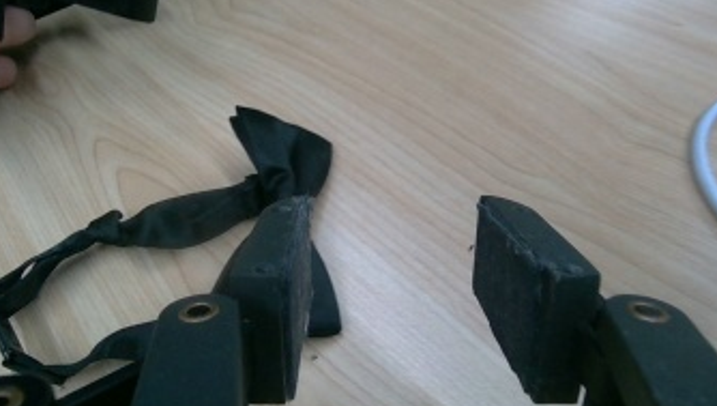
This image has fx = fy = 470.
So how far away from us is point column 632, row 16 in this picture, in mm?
~271 mm
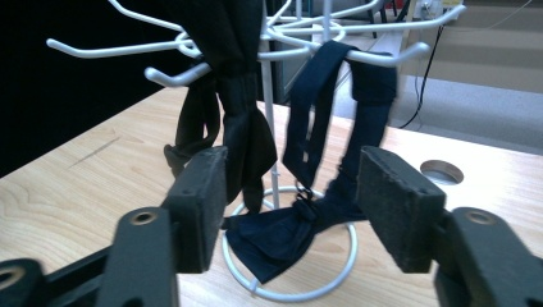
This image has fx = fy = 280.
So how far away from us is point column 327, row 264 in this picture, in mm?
~262 mm
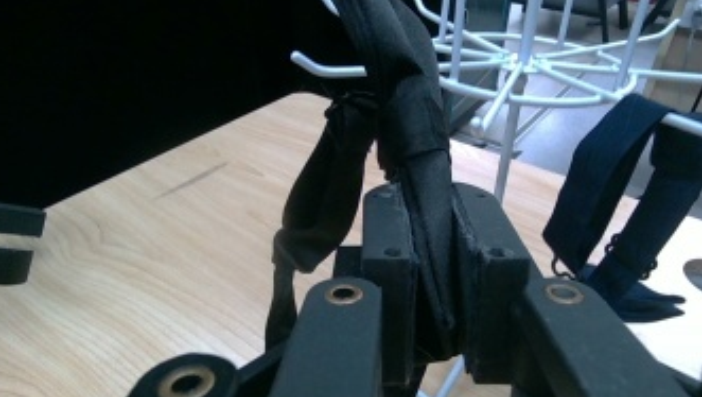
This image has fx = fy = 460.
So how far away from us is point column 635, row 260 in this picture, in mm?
~182 mm
